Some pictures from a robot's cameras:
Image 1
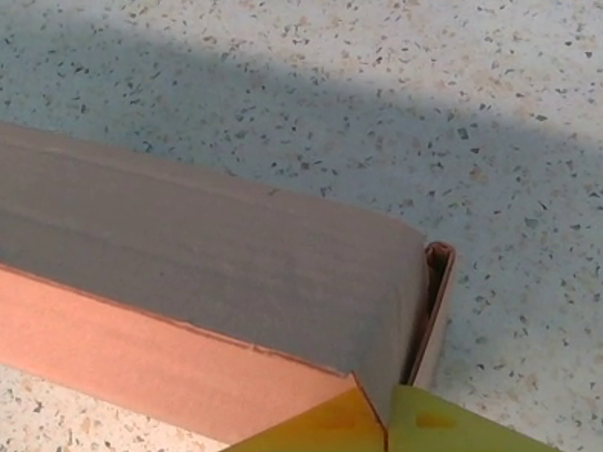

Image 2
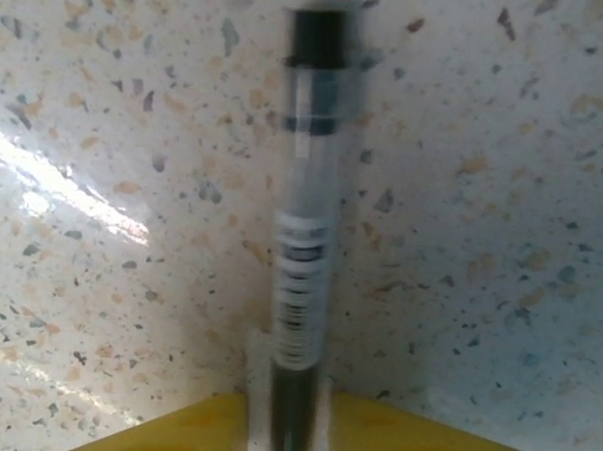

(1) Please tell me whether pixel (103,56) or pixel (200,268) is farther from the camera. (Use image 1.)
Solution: The more distant is pixel (103,56).
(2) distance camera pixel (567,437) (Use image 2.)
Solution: Estimated at 9.4 cm.
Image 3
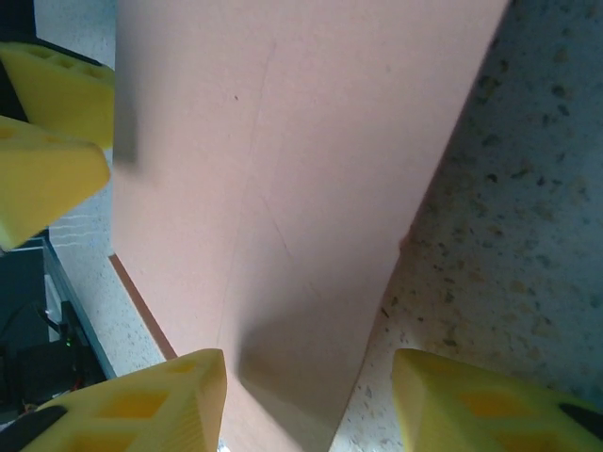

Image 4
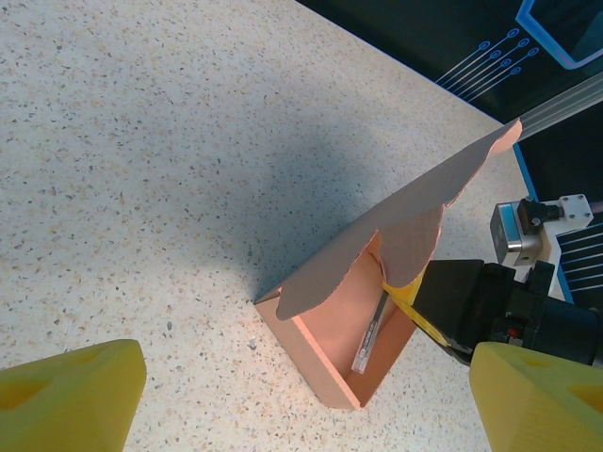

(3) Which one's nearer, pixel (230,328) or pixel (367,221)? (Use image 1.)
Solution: It looks like pixel (230,328) is nearer.
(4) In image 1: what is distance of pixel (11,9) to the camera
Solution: 27.7 cm or so.
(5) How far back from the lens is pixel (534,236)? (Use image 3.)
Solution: I'd estimate 7.7 cm.
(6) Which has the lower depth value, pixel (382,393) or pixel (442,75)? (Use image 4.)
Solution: Pixel (382,393), it seems.
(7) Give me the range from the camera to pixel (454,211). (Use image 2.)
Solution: Depth: 7.6 cm.
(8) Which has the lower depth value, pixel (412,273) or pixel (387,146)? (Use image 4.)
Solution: Closer: pixel (412,273)
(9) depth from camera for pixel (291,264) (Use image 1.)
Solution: Depth: 9.9 cm.
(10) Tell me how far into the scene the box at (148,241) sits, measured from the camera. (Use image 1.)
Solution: Depth: 10.6 cm.
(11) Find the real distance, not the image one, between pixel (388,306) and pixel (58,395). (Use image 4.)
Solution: Best guess: 33.3 cm.
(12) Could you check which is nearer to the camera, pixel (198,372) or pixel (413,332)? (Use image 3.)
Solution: Closer: pixel (198,372)
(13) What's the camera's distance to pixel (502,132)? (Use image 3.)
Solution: Roughly 8.0 cm from the viewpoint.
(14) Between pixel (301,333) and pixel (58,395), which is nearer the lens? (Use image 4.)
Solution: Pixel (58,395), by the look of it.
